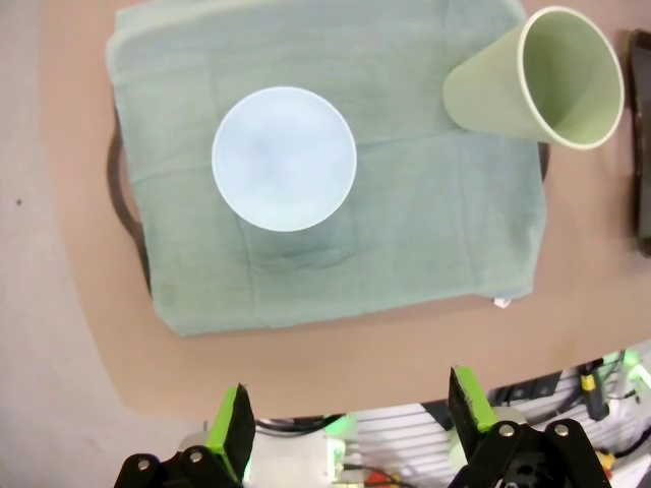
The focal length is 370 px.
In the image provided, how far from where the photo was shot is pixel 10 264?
1091mm

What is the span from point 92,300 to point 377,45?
1.263ft

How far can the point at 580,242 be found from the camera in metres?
0.395

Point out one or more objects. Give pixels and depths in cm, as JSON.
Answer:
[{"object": "bowl", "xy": [285, 158], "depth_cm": 29.2}]

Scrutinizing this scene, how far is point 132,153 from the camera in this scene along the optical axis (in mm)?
307

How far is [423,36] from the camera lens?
28.9 cm

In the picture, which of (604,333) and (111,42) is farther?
(604,333)

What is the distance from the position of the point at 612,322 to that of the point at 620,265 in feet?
0.337

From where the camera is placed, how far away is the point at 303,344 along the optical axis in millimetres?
394

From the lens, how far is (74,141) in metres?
0.296

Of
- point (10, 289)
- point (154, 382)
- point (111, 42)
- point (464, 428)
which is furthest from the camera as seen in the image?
point (10, 289)

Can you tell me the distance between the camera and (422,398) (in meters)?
0.441

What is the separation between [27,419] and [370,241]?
2061 mm

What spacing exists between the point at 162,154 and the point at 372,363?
1.044 ft

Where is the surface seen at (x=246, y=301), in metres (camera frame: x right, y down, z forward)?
(-0.071, 0.048, 0.345)

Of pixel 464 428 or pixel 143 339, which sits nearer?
pixel 464 428

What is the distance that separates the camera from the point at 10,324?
1166 mm

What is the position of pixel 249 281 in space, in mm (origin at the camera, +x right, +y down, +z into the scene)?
(-67, 28, 343)
